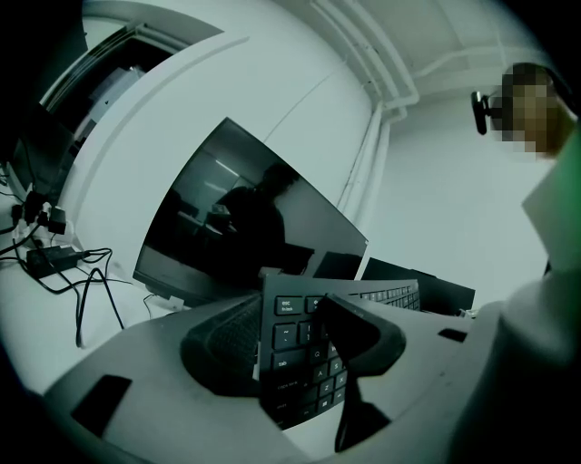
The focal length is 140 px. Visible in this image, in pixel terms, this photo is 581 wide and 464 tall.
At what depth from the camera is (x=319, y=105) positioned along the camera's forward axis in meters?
0.617

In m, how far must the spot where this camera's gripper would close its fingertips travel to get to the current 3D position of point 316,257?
0.276

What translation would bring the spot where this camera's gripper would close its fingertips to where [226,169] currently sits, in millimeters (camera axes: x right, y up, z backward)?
(-137, 173, -125)

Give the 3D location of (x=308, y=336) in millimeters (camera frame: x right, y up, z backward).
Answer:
(11, -80, -88)

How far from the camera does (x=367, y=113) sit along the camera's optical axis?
0.914m

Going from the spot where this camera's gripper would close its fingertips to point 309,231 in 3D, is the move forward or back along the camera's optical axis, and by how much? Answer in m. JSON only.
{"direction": "forward", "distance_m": 0.246}

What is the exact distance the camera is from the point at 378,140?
1.037 m

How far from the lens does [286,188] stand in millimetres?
309

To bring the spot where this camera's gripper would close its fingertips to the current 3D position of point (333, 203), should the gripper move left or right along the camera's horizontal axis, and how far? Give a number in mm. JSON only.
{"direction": "right", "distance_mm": 221}

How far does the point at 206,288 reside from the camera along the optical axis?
0.236m

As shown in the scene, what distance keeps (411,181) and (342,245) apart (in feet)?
3.435

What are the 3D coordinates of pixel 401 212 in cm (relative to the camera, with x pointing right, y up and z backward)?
(81.6, 14.1, -87.5)

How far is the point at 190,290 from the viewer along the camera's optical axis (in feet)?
0.718

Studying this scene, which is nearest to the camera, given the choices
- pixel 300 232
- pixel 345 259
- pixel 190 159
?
pixel 190 159

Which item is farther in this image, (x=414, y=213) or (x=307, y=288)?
(x=414, y=213)

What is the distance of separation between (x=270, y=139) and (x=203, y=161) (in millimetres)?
392

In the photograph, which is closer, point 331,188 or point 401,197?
point 331,188

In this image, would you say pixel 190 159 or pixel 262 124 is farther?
pixel 262 124

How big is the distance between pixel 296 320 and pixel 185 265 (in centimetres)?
23.9

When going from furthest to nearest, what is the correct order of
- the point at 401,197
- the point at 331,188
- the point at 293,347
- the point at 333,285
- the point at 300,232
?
1. the point at 401,197
2. the point at 331,188
3. the point at 300,232
4. the point at 333,285
5. the point at 293,347

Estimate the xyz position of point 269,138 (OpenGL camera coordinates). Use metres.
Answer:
(-0.101, 0.386, -0.498)

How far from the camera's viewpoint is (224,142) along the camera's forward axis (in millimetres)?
225

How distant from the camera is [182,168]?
19.4cm

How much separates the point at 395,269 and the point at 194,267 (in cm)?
75.2

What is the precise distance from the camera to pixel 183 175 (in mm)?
196

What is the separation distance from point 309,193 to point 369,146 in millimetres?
839

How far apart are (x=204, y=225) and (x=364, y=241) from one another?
20.96 inches
